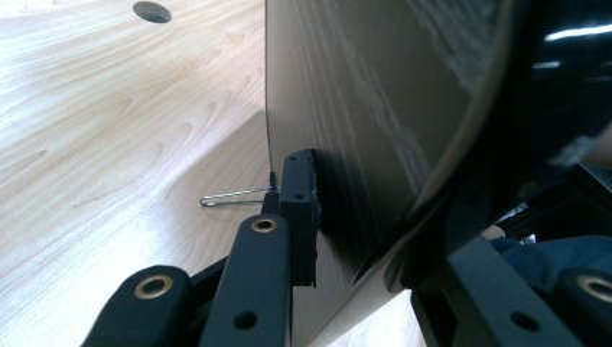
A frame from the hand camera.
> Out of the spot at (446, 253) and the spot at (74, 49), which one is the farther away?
The spot at (74, 49)
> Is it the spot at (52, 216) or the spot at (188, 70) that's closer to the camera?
The spot at (52, 216)
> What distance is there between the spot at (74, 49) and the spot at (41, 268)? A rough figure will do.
247 millimeters
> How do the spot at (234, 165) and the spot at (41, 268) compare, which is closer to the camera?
The spot at (41, 268)
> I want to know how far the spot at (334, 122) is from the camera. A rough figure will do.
90 millimeters
